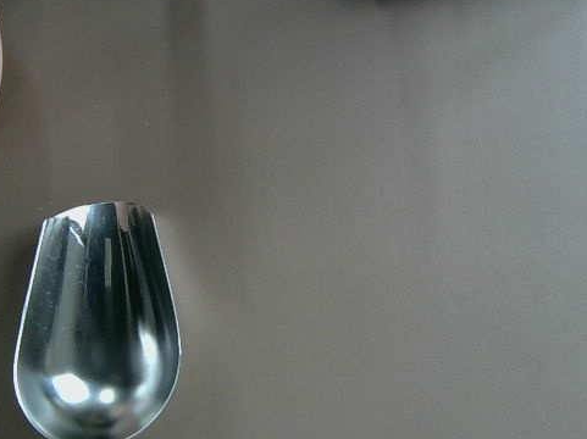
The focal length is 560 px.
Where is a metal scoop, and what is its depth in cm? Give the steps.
Position in the image: (97, 359)
Edges: (17, 342), (177, 373)
Size in the image = sqrt((177 - 17)^2 + (373 - 342)^2) = 163 px
Actual size ≈ 9.7 cm
Distance = focal length * actual size / size in the image = 560 * 9.7 / 163 = 33.3 cm
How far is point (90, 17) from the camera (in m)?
0.378
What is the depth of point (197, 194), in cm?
36.8
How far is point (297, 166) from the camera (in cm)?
36.8
